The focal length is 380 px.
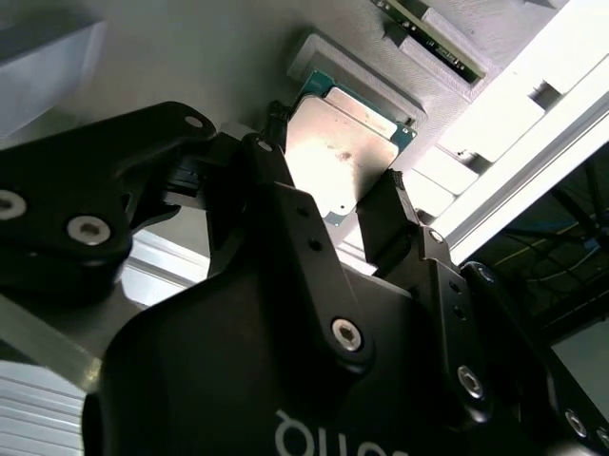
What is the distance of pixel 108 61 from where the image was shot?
0.497 ft

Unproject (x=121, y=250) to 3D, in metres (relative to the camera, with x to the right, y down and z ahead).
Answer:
(-0.031, 0.004, 0.063)

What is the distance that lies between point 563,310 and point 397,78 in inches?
63.75

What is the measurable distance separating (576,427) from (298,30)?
0.150m

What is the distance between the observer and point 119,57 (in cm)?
15.1

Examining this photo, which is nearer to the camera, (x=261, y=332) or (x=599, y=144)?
(x=261, y=332)

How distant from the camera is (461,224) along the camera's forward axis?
0.211 m

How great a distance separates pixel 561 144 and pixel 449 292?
0.427 ft

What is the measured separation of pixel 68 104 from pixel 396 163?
0.493 ft

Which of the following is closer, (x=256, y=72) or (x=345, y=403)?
(x=345, y=403)

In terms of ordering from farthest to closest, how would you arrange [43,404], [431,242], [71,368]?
[43,404], [431,242], [71,368]

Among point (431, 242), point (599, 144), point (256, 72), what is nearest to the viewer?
point (431, 242)

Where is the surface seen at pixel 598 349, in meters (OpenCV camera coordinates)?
(0.798, 0.331, 1.005)

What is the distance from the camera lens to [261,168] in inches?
3.99

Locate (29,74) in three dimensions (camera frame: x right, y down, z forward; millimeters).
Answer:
(-83, -46, 113)

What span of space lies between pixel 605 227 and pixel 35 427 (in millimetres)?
1051

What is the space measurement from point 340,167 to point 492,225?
11.0 cm

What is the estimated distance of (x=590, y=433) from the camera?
0.084 metres

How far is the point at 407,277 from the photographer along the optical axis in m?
0.113

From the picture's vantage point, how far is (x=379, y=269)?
0.443 ft

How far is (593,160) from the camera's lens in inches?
42.64

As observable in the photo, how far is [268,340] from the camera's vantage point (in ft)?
0.227

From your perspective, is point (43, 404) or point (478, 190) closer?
point (478, 190)
